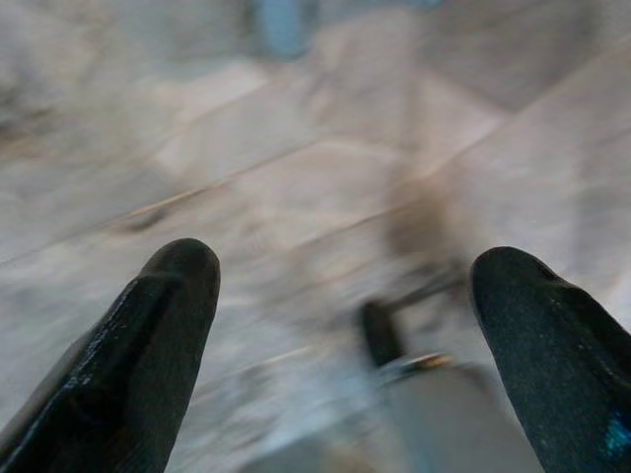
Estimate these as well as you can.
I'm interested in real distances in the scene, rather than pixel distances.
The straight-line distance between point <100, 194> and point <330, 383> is 0.573 m.
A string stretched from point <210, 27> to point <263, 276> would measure 0.518 m.
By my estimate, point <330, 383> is 0.679 m from the camera.
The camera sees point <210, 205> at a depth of 0.732 m.
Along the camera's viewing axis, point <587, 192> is 0.769 m out.
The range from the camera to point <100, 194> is 0.788 m.
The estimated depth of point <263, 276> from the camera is 0.697 m.
